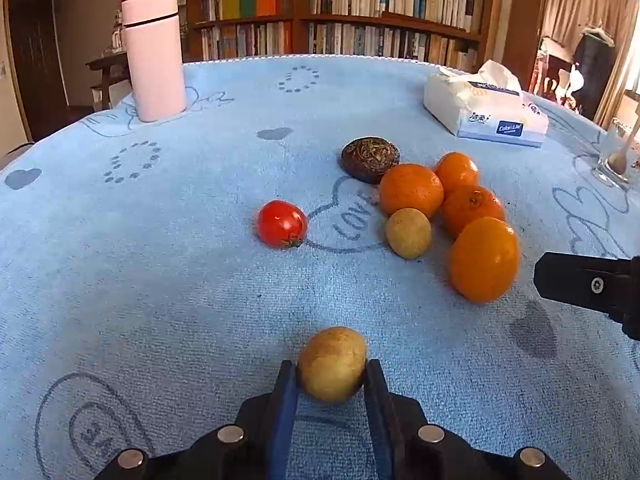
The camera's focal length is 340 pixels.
[request] Suppose a cable pulls the dark brown wrinkled fruit at (368, 156) and the small yellow-brown fruit at (332, 359) toward the lens at the same speed. Does the small yellow-brown fruit at (332, 359) arrive first?
[reply] yes
[request] To make 'the small yellow-brown fruit at (332, 359) is ___ the camera than the small red tomato at (280, 220)' true, which would you put in the blank, farther from or closer to?
[reply] closer to
